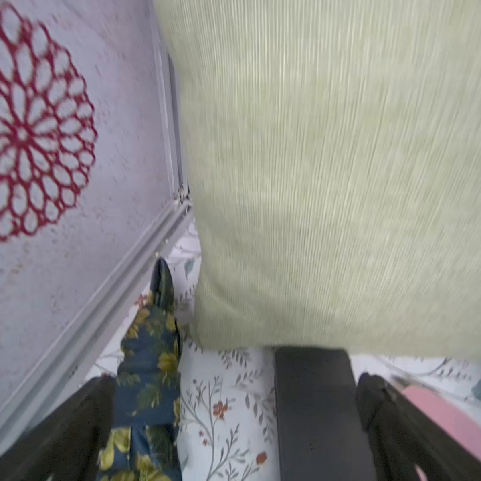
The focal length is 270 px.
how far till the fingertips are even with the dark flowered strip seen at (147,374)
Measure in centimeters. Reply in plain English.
About 7.9 cm along the axis.
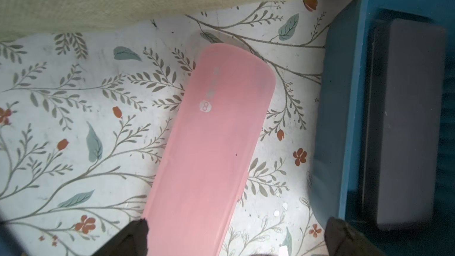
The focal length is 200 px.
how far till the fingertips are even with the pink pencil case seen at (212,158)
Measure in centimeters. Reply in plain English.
About 9.0 cm along the axis.
